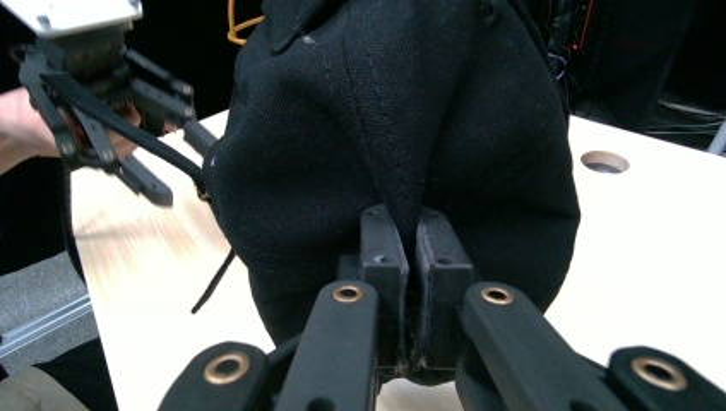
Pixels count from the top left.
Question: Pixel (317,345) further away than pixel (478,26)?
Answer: No

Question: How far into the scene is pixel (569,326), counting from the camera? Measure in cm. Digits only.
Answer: 27.7

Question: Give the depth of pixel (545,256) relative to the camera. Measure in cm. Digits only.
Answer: 12.8

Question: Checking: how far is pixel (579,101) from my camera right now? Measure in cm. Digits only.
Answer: 177.1

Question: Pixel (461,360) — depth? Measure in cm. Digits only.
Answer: 7.5

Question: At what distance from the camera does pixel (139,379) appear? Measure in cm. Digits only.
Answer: 28.7

